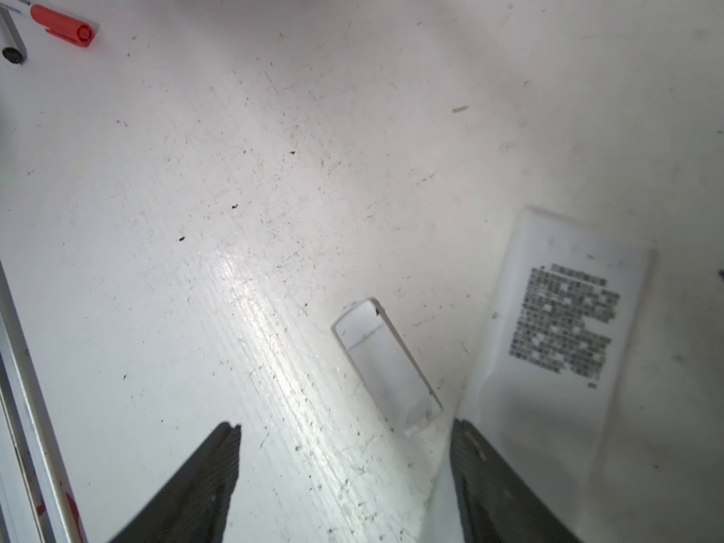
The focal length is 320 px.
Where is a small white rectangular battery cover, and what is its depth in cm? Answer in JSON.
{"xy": [386, 365], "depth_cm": 15.0}
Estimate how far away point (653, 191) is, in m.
0.137
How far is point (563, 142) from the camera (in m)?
0.146
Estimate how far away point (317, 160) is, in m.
0.169
